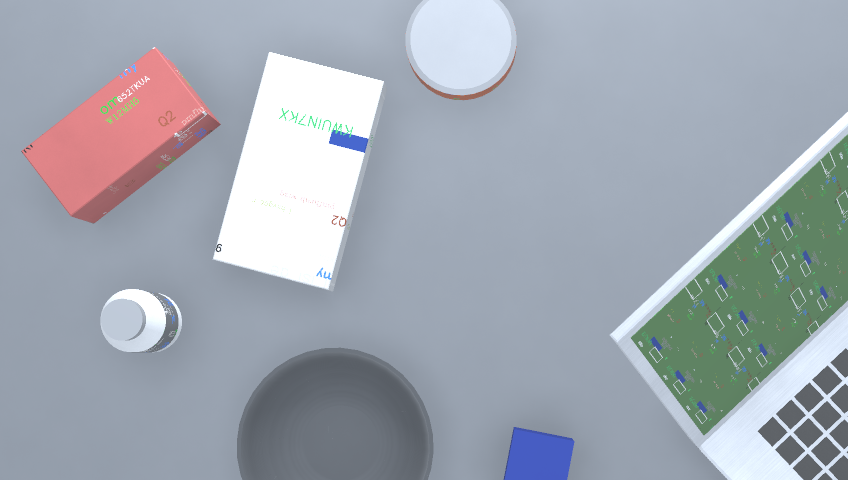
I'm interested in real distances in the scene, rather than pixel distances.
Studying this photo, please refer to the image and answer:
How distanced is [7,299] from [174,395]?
0.498 feet

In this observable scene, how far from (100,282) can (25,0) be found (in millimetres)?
232

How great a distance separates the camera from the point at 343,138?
131.4cm

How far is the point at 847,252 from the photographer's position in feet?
4.13

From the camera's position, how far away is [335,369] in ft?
4.33

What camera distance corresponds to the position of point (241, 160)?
1316 millimetres

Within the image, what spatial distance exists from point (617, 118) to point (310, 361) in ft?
0.99

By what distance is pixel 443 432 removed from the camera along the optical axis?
4.382 ft

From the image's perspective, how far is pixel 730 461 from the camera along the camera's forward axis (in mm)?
1313

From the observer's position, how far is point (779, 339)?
1.28 metres

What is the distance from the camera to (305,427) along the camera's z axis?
4.384ft

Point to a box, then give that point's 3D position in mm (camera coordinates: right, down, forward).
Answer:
[121, 137], at (-224, -76, 1285)

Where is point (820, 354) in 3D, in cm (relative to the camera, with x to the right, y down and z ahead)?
(30.1, 8.7, 131.6)

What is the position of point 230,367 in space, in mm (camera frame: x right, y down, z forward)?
(-150, 99, 1346)

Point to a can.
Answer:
(461, 46)

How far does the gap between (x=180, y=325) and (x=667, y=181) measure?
0.39 m
